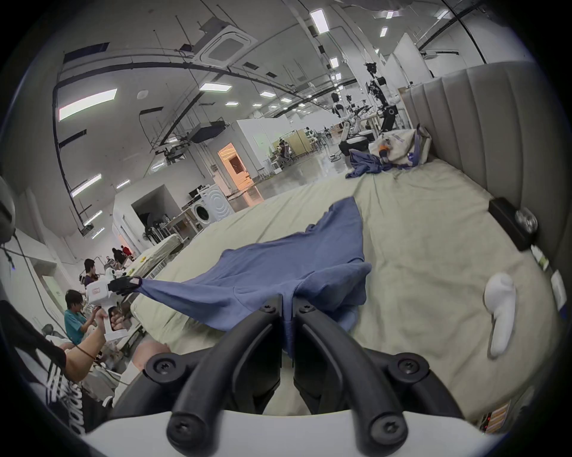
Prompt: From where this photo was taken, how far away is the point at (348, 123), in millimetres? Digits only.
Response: 3342

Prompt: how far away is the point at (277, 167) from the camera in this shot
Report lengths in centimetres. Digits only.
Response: 681.5

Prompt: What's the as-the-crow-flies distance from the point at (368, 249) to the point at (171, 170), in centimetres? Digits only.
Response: 872.7

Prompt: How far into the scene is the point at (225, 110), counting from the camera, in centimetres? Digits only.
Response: 641.9

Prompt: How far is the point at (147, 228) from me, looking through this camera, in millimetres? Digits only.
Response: 5151

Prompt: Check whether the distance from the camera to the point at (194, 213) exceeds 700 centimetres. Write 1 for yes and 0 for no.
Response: 0

